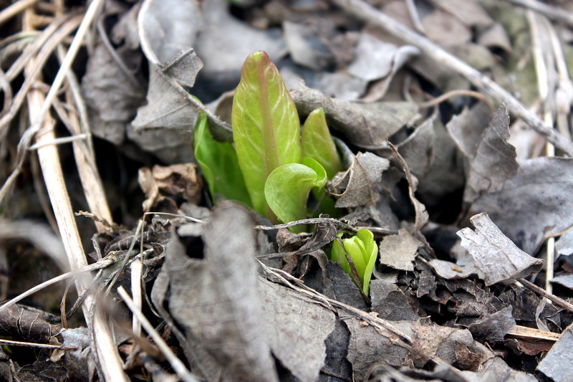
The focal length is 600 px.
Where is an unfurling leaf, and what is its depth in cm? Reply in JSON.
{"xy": [263, 126], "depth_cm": 19.4}
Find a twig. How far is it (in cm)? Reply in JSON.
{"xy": [546, 106], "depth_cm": 25.6}
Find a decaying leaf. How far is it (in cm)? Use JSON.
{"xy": [218, 300], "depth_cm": 15.7}
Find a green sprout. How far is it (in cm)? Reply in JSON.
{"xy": [268, 147], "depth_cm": 19.9}
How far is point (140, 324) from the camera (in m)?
0.178
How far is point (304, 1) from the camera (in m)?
0.284
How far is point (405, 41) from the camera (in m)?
0.271
